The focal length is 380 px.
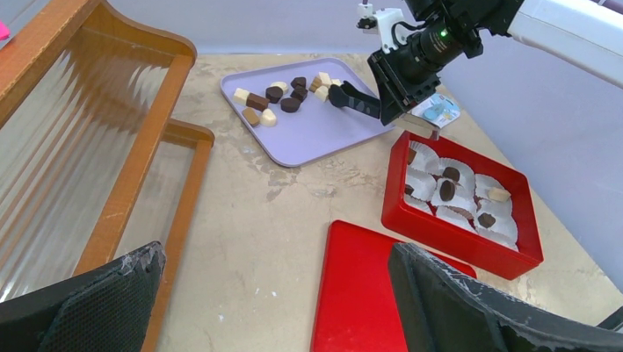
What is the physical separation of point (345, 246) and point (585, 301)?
0.451m

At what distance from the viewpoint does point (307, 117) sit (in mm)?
689

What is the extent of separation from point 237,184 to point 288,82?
277mm

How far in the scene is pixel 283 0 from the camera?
0.722 meters

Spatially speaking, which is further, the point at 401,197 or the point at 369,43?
the point at 369,43

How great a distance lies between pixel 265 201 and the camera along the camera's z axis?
1.796 feet

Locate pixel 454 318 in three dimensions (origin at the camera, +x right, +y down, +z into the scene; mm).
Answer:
(35, 35, 91)

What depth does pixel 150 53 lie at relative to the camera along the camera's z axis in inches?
17.21

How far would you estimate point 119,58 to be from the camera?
0.442 meters

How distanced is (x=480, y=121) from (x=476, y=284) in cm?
91.8

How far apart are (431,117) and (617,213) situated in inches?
15.19

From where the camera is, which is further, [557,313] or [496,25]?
[557,313]

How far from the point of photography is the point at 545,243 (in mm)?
704

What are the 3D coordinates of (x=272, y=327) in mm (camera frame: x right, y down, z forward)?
(-46, 179, 439)

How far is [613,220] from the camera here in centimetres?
71.2

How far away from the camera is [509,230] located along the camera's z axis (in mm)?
662

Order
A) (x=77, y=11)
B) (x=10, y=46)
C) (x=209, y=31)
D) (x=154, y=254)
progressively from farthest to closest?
(x=209, y=31), (x=77, y=11), (x=10, y=46), (x=154, y=254)

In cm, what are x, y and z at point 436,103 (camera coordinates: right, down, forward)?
(28.2, -16.5, 86.6)

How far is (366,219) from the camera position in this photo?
59.1 cm

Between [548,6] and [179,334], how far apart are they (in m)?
0.515

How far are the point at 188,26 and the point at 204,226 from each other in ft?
1.280

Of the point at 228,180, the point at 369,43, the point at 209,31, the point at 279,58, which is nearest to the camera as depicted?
the point at 228,180

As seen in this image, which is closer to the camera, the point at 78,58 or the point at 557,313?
the point at 78,58
